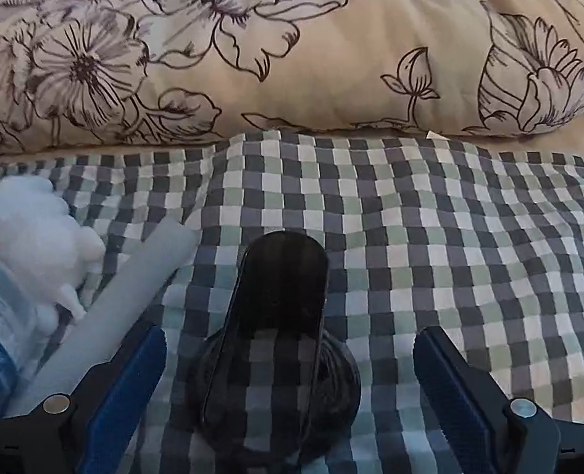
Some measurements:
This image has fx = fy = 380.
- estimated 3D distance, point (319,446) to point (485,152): 7 inches
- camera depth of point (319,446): 5 inches
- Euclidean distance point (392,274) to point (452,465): 3 inches
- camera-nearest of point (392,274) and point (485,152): point (392,274)
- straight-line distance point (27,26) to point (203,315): 10 inches
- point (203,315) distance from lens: 6 inches
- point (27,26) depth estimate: 8 inches
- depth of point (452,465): 4 inches
